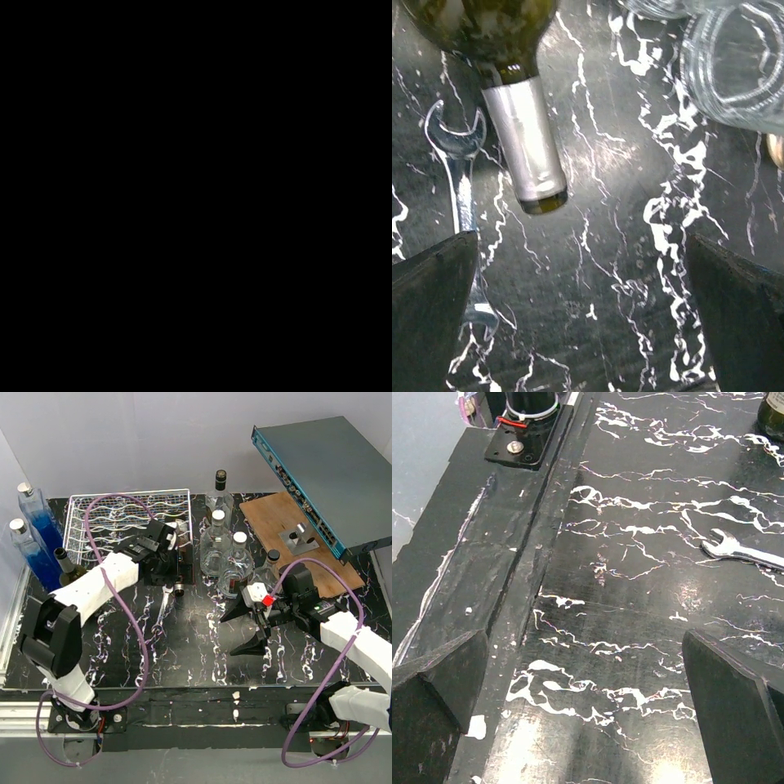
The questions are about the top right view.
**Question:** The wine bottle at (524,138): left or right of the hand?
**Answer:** Left

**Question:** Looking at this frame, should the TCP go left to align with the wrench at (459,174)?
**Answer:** Yes

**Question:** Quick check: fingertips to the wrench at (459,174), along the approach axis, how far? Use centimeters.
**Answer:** 7.1 centimeters

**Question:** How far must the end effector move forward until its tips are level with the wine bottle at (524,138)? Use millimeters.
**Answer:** 50 millimeters

